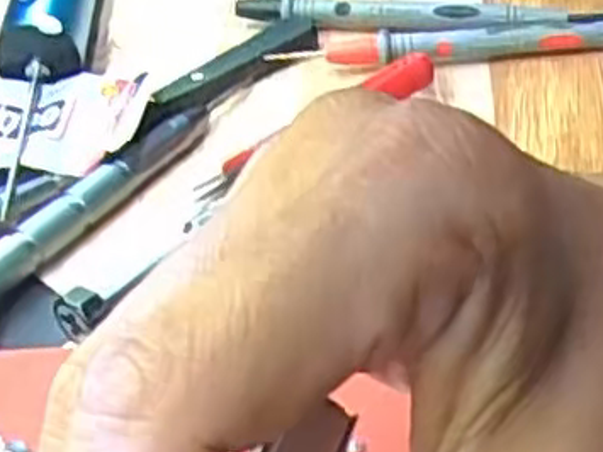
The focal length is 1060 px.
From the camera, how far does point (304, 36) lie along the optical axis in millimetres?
390

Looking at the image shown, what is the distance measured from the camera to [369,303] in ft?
0.408

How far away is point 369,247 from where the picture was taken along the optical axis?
0.408 ft

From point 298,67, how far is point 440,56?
5.2 centimetres

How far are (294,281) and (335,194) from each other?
0.012 meters

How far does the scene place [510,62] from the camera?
0.382 meters

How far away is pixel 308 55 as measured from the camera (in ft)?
1.261

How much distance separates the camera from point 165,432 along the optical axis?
4.58 inches

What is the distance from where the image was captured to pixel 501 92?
374 mm

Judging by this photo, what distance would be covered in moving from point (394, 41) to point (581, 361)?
0.247 meters

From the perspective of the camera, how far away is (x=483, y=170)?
130mm

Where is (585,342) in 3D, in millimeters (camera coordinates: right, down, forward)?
(40, 16, 145)

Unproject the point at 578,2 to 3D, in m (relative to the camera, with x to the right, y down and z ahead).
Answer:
(0.111, -0.090, 0.412)

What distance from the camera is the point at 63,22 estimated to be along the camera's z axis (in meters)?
0.387

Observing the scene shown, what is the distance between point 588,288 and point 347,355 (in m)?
0.041

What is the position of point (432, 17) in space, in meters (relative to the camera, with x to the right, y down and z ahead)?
(0.050, -0.079, 0.394)
